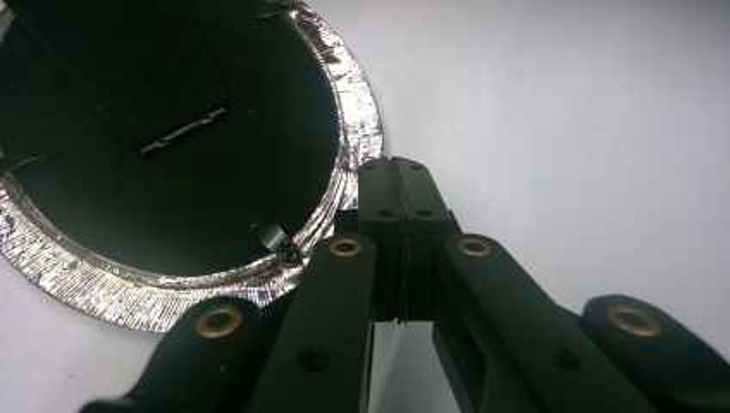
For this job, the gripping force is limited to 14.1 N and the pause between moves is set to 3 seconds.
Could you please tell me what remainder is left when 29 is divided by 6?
The remainder is 5, since 6 times 4 is 24.
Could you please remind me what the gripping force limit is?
The gripping force is limited to 14.1 N.
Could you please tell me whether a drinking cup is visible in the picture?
No, there isn't one.
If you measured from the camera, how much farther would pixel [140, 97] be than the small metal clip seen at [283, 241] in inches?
1.0 in
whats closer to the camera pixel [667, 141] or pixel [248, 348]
Pixel [248, 348]
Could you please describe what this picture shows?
A black robotic gripper with closed jaws is beside a round object with a shiny, textured silver rim and a black center, on a pale surface.
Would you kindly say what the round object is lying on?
A plain, pale surface.
